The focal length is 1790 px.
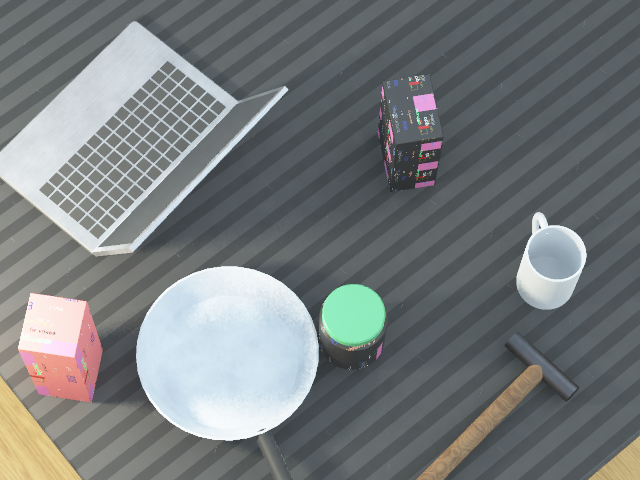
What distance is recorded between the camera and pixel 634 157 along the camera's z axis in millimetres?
2508

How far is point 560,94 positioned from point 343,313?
49.5 cm

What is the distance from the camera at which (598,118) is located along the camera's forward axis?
2529mm

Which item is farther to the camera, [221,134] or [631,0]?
[631,0]

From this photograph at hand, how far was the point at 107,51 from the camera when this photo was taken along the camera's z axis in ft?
8.348

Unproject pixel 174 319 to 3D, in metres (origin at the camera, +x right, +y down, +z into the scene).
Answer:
(-0.196, 0.107, 2.405)

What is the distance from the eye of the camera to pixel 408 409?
2.369 metres

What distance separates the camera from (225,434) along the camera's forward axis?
2323mm

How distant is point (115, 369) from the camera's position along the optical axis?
7.823ft

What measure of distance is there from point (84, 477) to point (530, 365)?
0.605 m

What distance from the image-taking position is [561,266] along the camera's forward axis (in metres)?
2.442

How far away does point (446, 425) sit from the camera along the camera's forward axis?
2362 millimetres

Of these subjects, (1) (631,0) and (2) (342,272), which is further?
(1) (631,0)

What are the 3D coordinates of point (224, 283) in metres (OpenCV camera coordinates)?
(-0.129, 0.059, 2.407)

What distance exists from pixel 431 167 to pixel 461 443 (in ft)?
1.241

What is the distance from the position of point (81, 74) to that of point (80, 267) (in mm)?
288
